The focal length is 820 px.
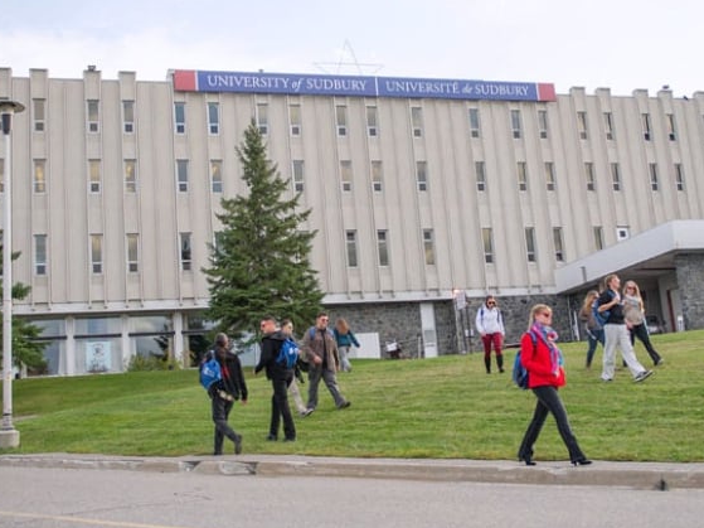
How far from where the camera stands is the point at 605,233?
4583 cm

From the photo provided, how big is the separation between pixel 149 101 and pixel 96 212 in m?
6.39

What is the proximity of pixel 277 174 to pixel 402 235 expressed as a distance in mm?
8029

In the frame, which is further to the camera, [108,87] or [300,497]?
[108,87]

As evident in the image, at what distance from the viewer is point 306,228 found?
42.7 metres

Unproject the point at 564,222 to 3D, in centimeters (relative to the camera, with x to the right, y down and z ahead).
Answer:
(1182, -231, 4552)

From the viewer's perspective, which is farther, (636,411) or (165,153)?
(165,153)

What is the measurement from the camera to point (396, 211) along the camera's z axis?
143 ft

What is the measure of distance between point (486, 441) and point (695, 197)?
135ft

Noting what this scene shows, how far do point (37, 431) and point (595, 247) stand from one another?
35084mm

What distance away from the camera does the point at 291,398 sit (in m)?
17.5

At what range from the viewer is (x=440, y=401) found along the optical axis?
48.3 ft

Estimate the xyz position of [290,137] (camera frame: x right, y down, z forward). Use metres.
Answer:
(-3.25, -6.63, 43.19)

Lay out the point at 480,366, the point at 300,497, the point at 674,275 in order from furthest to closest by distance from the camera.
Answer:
the point at 674,275, the point at 480,366, the point at 300,497

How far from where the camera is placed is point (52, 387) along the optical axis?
30.9m

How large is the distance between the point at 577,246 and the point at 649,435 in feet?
118

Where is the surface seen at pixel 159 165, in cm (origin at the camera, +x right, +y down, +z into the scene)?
(-969, -494, 4126)

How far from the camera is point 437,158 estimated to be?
44.8 meters

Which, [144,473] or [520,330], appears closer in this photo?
[144,473]

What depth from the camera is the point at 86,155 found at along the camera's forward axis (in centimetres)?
4042

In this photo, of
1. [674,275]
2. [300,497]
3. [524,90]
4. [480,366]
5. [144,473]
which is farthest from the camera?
[524,90]

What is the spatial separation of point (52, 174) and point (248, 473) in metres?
32.4

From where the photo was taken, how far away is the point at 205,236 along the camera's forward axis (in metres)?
41.0
